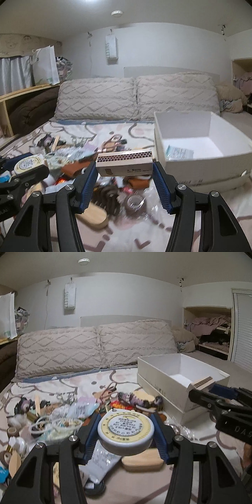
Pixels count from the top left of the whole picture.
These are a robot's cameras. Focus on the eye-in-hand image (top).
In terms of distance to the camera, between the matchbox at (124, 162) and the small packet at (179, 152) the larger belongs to the small packet.
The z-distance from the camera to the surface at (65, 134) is 23 inches.
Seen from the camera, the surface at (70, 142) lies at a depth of 19 inches.
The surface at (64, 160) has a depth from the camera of 13 inches.
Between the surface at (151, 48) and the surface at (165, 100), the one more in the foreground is the surface at (165, 100).
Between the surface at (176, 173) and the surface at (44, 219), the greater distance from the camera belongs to the surface at (176, 173).
